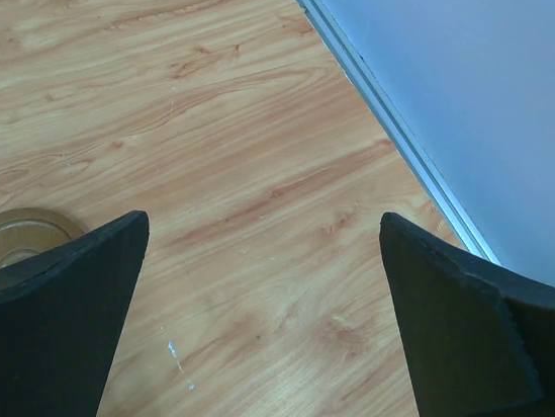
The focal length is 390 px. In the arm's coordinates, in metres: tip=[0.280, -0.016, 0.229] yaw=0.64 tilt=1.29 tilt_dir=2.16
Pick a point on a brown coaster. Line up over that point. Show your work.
Brown coaster: at (15, 235)
Going straight down, the gripper lands at: (230, 292)
Gap right in the image ≈ -0.180 m
Gap up in the image ≈ 0.039 m
Image right, in the arm's axes = (cos(yaw), sin(yaw)) = (cos(0.64), sin(0.64)) = (0.802, 0.597)
Image up, in the arm's axes = (-sin(yaw), cos(yaw)) = (-0.597, 0.802)
Move = gap right × image right + gap up × image up = -0.180 × (0.802, 0.597) + 0.039 × (-0.597, 0.802) = (-0.168, -0.076) m
Goal = tip + move = (0.280, -0.016) + (-0.168, -0.076) = (0.112, -0.092) m
Distance to move = √((-0.168)² + (-0.076)²) = 0.184 m
Lined up to begin with (within 0.02 m)? 0.184 ≥ 0.02, so no
